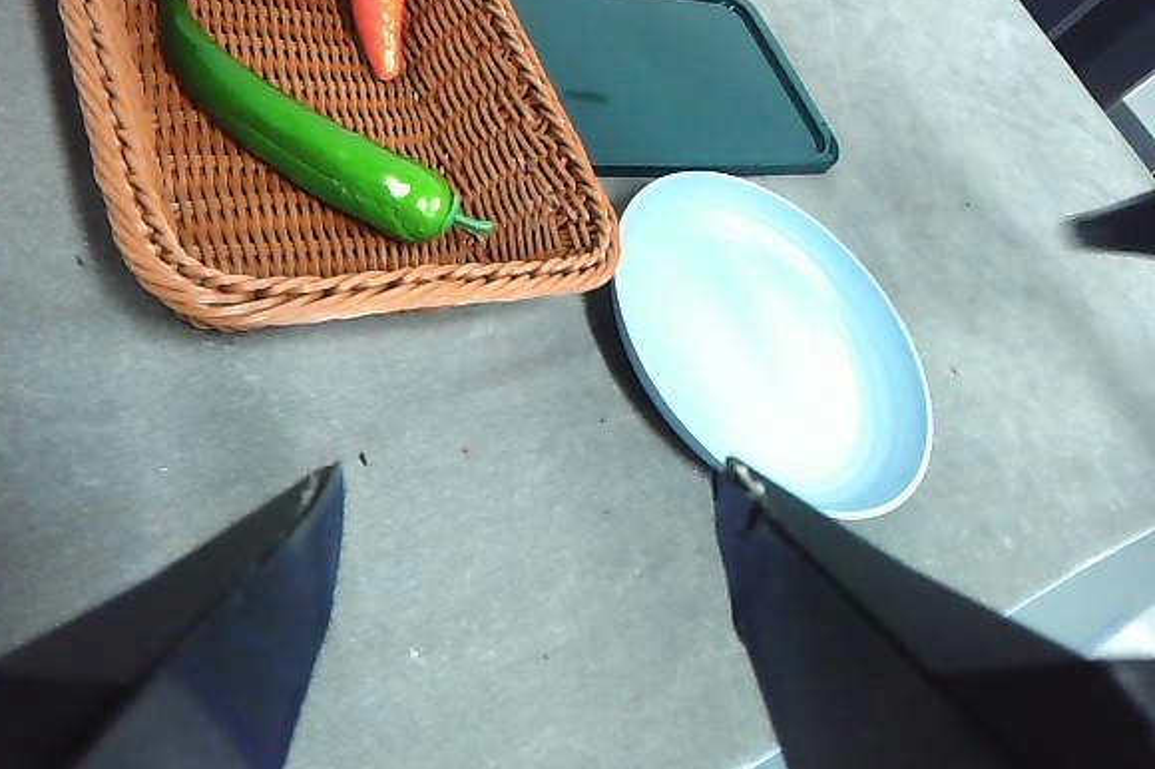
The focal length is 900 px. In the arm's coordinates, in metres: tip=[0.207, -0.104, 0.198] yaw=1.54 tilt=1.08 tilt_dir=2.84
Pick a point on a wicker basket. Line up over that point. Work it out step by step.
Wicker basket: at (538, 210)
Spot straight below the gripper: (247, 755)
Offset right in the image ≈ 0.073 m
Offset up in the image ≈ 0.213 m
Image right, in the arm's axes = (cos(yaw), sin(yaw)) = (cos(1.54), sin(1.54)) = (0.031, 1.000)
Image up, in the arm's axes = (-sin(yaw), cos(yaw)) = (-1.000, 0.031)
Move = offset right · image right + offset up · image up = 0.073 · (0.031, 1.000) + 0.213 · (-1.000, 0.031) = (-0.211, 0.080) m
Target = tip + move = (0.207, -0.104) + (-0.211, 0.080) = (-0.004, -0.024) m
Distance to move = √((-0.211)² + 0.080²) = 0.226 m
Lined up before the move (within 0.02 m)? 0.226 ≥ 0.02, so no
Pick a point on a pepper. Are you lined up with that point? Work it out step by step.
Pepper: at (303, 140)
Spot straight below the gripper: (247, 755)
Offset right in the image ≈ -0.028 m (as if seen from straight overhead; perspective puts the point's pixel right of the landing spot)
Offset up in the image ≈ 0.206 m
Image right, in the arm's axes = (cos(yaw), sin(yaw)) = (cos(1.54), sin(1.54)) = (0.031, 1.000)
Image up, in the arm's axes = (-sin(yaw), cos(yaw)) = (-1.000, 0.031)
Move = offset right · image right + offset up · image up = -0.028 · (0.031, 1.000) + 0.206 · (-1.000, 0.031) = (-0.207, -0.022) m
Target = tip + move = (0.207, -0.104) + (-0.207, -0.022) = (0.000, -0.126) m
Distance to move = √((-0.207)² + (-0.022)²) = 0.208 m
Lined up (within 0.02 m)? 0.208 ≥ 0.02, so no
